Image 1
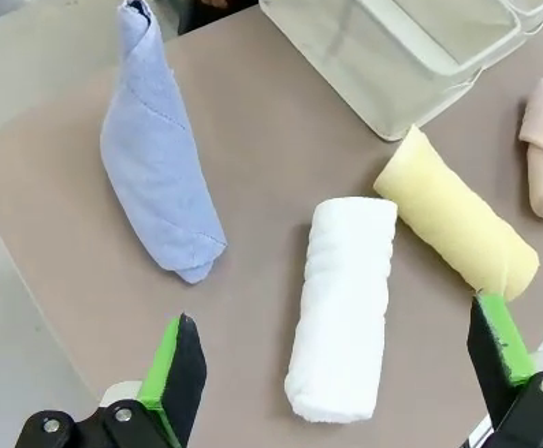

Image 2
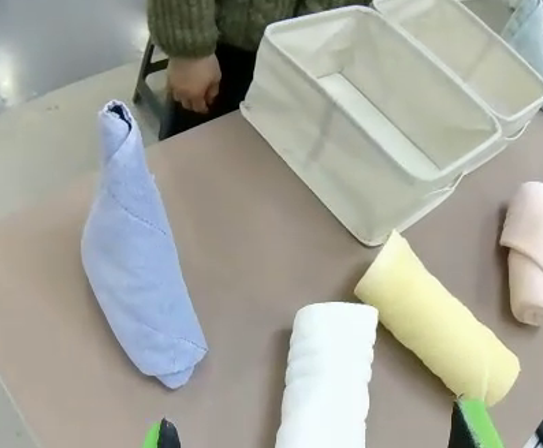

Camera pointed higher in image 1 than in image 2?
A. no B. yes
A.
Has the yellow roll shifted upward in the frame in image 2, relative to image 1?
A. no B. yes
A.
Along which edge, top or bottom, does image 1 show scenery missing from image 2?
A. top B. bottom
B.
